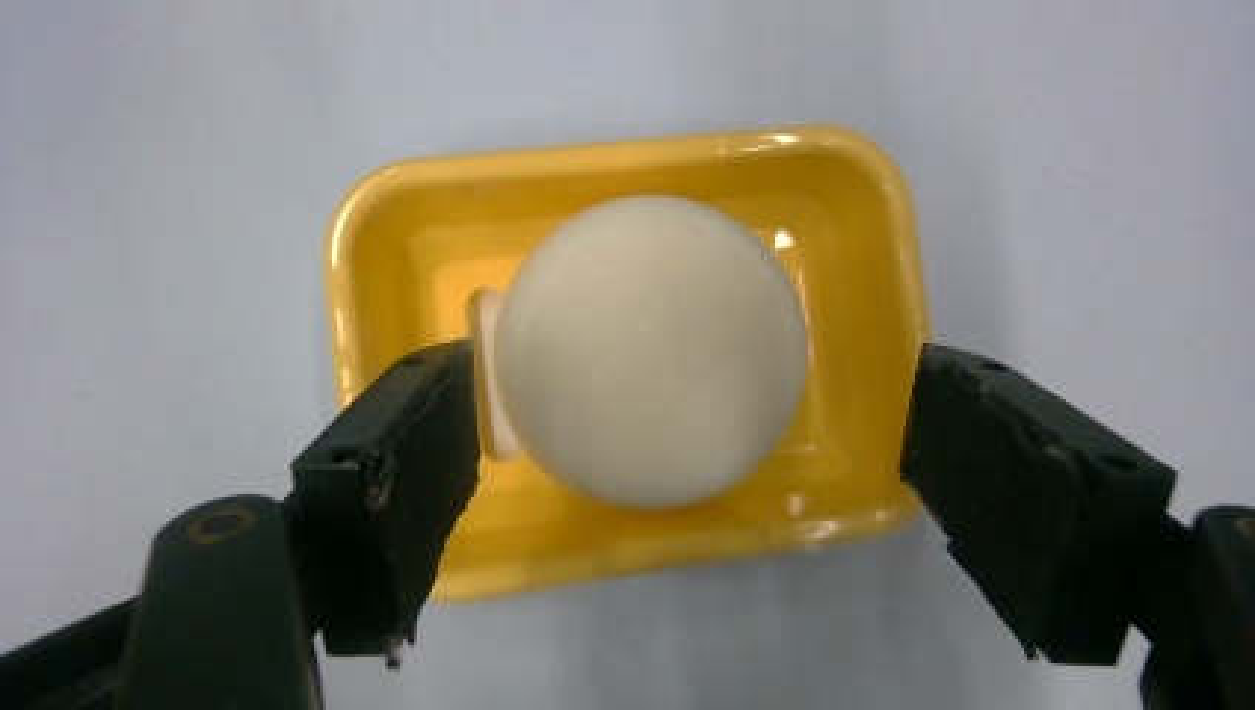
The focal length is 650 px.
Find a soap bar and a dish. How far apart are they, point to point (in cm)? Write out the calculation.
Soap bar: pixel (652, 347), depth ≈ 12.6 cm
Dish: pixel (389, 223), depth ≈ 14.3 cm
Offset across the image ≈ 6.4 cm
Depth offset = 14.3 − 12.6 = 1.7 cm
Straight-line distance = √(offset across the image² + depth offset²) = √(6.4² + 1.7²) = 6.6 cm
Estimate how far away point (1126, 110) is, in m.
0.19
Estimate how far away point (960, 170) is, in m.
0.19
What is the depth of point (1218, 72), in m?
0.20
